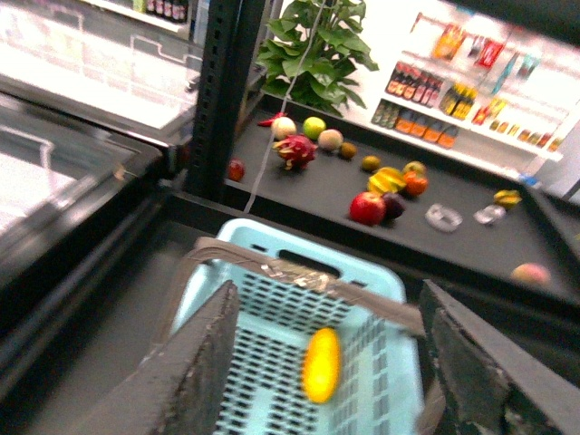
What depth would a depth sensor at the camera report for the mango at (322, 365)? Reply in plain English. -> The z-distance from the camera to the mango at (322, 365) is 571 mm.
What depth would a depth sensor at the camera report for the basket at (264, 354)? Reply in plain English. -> The z-distance from the camera to the basket at (264, 354) is 615 mm.
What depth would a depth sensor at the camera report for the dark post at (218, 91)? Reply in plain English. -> The z-distance from the camera to the dark post at (218, 91) is 673 mm.
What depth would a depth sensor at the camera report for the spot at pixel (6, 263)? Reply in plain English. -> The z-distance from the camera to the spot at pixel (6, 263) is 435 mm.
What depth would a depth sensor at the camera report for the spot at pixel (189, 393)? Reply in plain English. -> The z-distance from the camera to the spot at pixel (189, 393) is 66 mm.
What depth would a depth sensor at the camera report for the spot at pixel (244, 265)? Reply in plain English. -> The z-distance from the camera to the spot at pixel (244, 265) is 348 mm.
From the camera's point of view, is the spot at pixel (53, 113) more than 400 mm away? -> Yes.
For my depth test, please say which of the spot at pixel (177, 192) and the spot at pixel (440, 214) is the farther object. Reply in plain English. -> Comparing the spot at pixel (440, 214) and the spot at pixel (177, 192), the more distant object is the spot at pixel (440, 214).
